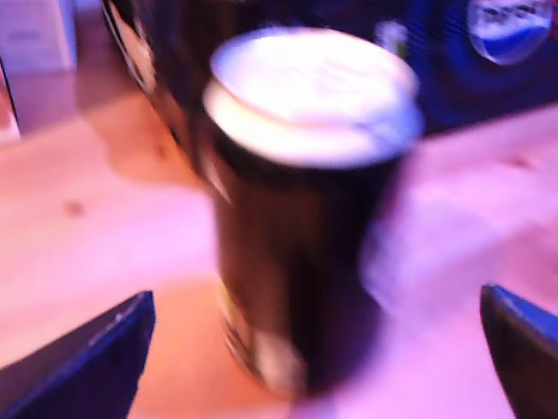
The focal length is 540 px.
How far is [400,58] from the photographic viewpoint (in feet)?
0.964

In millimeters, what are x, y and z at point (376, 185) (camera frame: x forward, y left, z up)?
(147, -27, 7)

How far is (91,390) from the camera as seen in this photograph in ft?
0.344

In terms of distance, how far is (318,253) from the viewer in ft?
0.512

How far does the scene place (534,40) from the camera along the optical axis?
0.332 meters

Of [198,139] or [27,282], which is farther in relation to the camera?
[198,139]

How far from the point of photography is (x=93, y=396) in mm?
105

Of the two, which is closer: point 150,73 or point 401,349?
point 401,349

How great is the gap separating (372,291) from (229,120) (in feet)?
0.247

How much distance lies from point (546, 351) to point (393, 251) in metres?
0.159

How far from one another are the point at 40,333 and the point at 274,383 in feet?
0.320

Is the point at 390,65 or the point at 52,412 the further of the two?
the point at 390,65

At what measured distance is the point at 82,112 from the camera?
1.195 ft

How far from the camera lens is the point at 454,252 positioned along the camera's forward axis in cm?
26.0

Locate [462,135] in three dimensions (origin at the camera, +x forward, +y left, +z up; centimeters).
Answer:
(34.6, -11.9, 4.8)

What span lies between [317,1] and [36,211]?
0.578 feet

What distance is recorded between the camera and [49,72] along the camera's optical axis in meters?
0.409
